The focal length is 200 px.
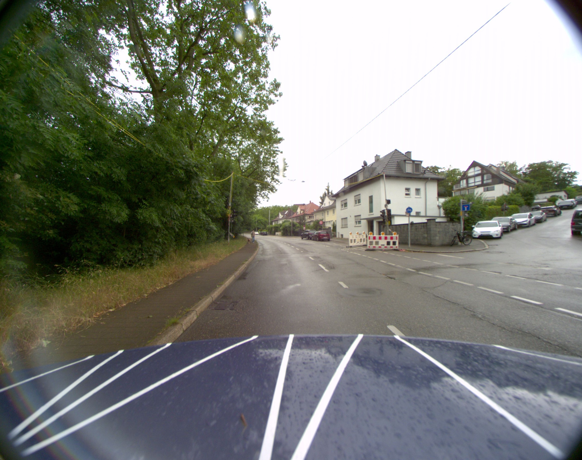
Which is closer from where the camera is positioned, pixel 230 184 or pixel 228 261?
pixel 228 261

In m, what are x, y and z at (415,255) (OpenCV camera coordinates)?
(7.27, 1.36, 12.01)

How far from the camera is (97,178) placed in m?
4.53

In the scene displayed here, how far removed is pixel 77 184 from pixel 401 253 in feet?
48.9

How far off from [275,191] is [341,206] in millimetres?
12490

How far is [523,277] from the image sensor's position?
250 inches

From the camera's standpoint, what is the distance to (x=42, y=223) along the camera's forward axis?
355cm

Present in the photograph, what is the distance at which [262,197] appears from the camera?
30.0 m

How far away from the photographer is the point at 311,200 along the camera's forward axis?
77.8 m

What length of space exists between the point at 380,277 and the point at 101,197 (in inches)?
329

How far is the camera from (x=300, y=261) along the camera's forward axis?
11032 millimetres

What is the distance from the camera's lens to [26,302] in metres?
3.64

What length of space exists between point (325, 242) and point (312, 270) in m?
17.7

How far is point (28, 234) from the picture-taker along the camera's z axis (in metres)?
3.88

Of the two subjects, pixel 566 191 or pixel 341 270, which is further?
pixel 566 191

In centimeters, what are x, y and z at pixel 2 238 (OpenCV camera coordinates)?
(-437, 9, 309)

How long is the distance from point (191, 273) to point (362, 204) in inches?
985

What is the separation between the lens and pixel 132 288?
446 centimetres

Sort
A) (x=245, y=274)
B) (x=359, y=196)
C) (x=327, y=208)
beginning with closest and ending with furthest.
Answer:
(x=245, y=274)
(x=359, y=196)
(x=327, y=208)

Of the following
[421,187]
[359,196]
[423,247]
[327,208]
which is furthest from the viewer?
[327,208]

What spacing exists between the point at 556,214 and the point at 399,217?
111 ft

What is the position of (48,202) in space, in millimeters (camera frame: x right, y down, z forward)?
(-4508, -552, 3787)
